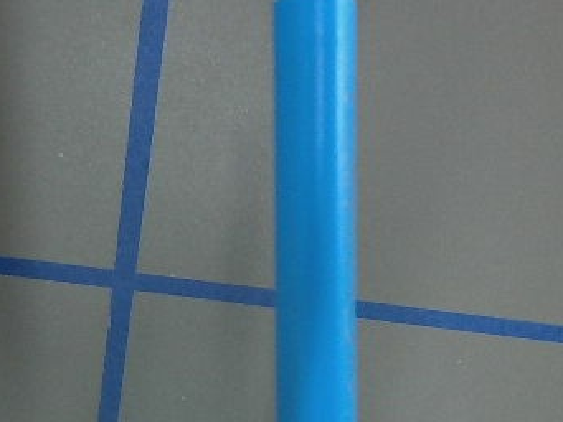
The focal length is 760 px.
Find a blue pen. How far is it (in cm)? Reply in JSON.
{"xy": [316, 14], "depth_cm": 12.3}
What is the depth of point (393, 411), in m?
0.39
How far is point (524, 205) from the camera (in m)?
0.33
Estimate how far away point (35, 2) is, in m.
0.29
